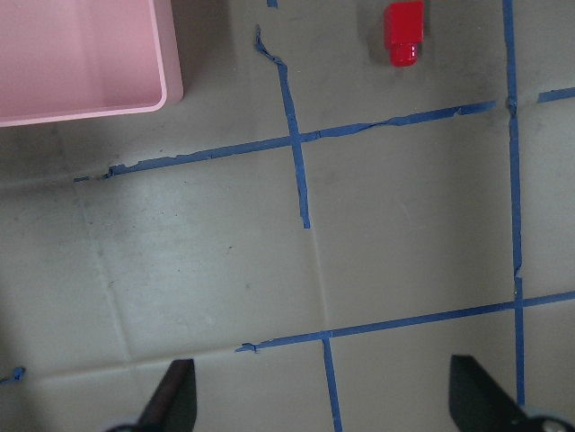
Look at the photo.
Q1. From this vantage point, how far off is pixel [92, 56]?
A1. 431 mm

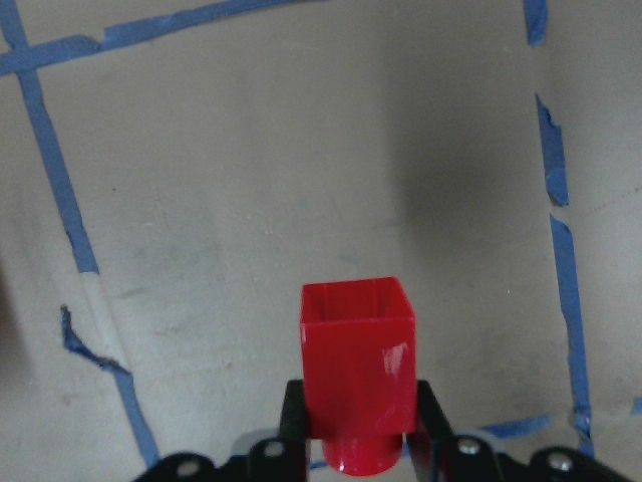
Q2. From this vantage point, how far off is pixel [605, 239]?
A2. 235 mm

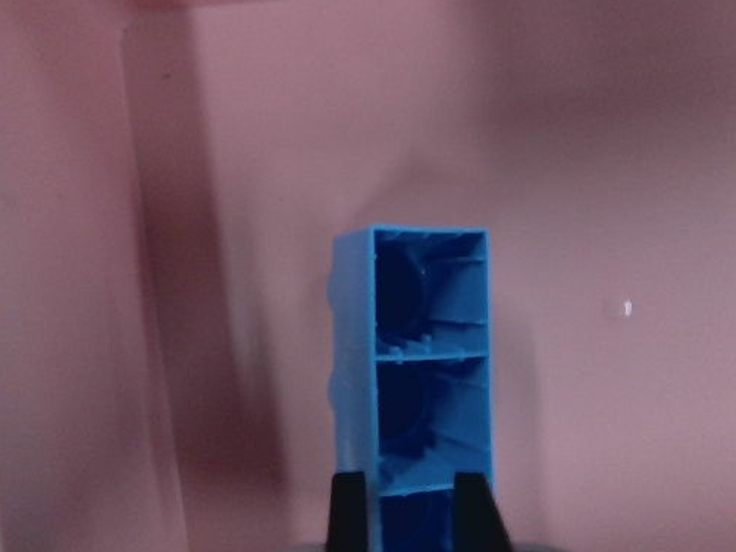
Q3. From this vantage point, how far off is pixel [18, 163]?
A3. 145 mm

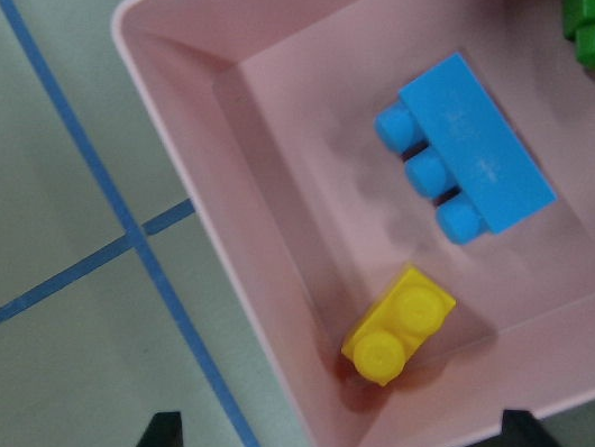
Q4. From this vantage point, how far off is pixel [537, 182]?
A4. 287 mm

